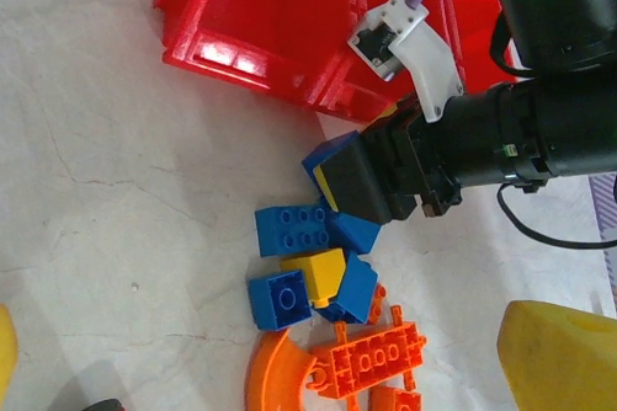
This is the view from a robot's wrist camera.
The blue block located at (278, 297) measures 3.7 centimetres across.
Straight-line distance, the blue block located at (278, 297) to the orange lego located at (278, 372): 4.6 centimetres.
Seen from the camera, the blue block located at (278, 297) lies at a depth of 30.3 centimetres.
From the lens, the blue brick located at (350, 307) is about 32.8 centimetres away.
The camera is separated from the orange lego located at (278, 372) by 29.8 centimetres.
